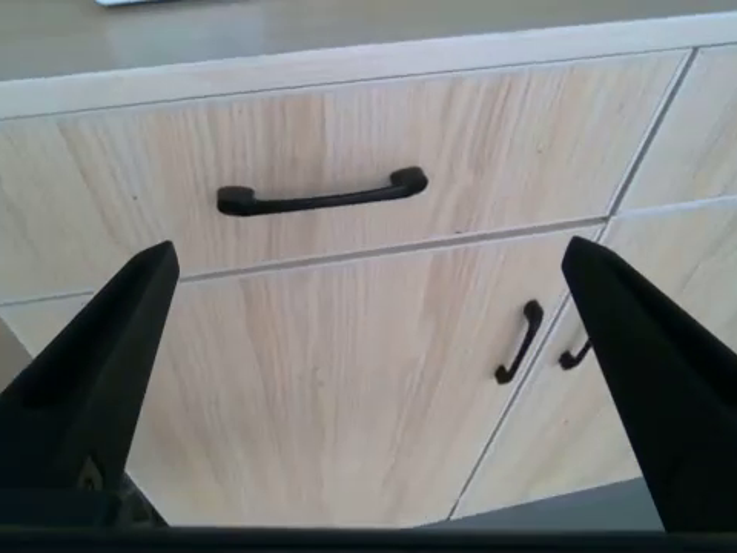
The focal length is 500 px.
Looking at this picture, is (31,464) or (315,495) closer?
(31,464)

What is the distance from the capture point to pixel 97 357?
80mm

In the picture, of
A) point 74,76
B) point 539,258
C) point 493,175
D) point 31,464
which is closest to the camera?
point 31,464

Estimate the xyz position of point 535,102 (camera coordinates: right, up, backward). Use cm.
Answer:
(10.9, 11.5, -33.4)

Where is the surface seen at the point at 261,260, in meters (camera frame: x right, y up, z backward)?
(-0.080, 0.012, -0.372)

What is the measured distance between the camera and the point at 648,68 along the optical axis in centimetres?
34.0

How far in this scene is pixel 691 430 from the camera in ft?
0.27

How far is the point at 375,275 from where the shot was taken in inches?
16.56

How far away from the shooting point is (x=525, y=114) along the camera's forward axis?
13.35 inches

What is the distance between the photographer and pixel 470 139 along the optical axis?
34.0 centimetres

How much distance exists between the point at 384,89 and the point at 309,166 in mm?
66

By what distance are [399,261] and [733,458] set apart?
1.132 ft

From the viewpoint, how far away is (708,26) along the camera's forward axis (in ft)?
1.07

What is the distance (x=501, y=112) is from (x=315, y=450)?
0.47m

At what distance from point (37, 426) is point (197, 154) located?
23.9 centimetres

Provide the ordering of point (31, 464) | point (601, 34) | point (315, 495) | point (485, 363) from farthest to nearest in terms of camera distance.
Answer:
point (315, 495) → point (485, 363) → point (601, 34) → point (31, 464)

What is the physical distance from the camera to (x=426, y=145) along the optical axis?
331mm

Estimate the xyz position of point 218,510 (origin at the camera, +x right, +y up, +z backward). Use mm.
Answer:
(-205, -321, -673)

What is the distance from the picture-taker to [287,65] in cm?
26.6

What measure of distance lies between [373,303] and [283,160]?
0.18 metres

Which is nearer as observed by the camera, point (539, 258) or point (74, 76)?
point (74, 76)

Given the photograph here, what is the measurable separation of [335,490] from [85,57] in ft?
2.15

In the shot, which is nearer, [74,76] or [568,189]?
[74,76]
